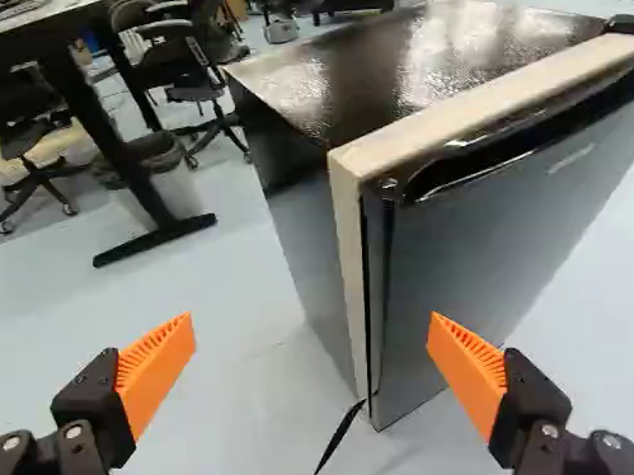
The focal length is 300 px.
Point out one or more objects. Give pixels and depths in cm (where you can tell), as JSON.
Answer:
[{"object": "black cord", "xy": [322, 464]}, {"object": "recessed grip", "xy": [466, 165], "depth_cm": 25.4}]

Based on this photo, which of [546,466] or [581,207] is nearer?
[546,466]

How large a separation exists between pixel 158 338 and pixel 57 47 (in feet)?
2.786

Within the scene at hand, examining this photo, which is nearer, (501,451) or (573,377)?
(501,451)

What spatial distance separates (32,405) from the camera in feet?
3.150

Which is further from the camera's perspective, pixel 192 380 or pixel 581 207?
pixel 192 380

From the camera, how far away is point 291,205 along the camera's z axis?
19.19 inches

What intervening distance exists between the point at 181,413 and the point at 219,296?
41.4 centimetres

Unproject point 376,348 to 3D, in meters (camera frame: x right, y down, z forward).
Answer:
(0.084, 0.157, 0.418)

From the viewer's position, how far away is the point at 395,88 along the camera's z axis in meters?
0.342

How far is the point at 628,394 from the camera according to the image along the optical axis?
76.7 centimetres

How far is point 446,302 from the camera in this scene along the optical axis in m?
0.399

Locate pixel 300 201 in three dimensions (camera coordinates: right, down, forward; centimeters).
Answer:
(-2.3, -5.0, 43.1)

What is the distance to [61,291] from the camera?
130.1cm

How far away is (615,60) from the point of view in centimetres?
32.4

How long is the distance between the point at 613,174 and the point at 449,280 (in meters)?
0.298

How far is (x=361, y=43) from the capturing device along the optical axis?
452 millimetres

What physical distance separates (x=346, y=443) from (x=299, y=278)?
464 mm
